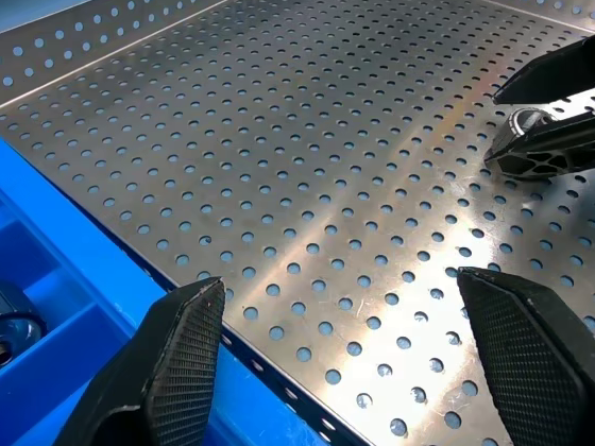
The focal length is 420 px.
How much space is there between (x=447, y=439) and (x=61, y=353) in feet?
0.46

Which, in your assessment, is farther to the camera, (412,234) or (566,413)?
(412,234)

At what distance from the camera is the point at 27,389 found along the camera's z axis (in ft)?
0.44

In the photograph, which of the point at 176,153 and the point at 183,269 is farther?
the point at 176,153

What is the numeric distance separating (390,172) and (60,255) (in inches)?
6.87

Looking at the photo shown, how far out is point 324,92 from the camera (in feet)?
0.97

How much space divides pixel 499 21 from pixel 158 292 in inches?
15.33

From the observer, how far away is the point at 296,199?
230 mm

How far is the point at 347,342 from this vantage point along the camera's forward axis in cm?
17.6

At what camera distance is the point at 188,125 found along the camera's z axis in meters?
0.27

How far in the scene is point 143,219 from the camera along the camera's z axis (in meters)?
0.22

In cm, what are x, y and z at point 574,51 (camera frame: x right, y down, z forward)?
(15.0, -9.3, 22.3)

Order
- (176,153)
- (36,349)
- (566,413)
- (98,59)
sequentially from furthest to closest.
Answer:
1. (98,59)
2. (176,153)
3. (36,349)
4. (566,413)

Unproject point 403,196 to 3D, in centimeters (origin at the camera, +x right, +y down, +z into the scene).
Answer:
(5.9, -1.4, 23.2)

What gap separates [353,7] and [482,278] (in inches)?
13.98

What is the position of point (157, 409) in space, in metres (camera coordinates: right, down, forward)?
(-0.021, 0.029, 0.064)

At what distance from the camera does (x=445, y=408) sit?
159 millimetres

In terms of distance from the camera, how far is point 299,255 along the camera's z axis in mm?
205

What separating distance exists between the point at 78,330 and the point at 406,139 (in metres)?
0.21

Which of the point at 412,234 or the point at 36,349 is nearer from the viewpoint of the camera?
the point at 36,349

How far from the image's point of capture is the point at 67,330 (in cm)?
13.5

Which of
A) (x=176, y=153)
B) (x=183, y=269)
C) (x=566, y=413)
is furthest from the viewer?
(x=176, y=153)

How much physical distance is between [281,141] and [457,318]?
14.6 cm
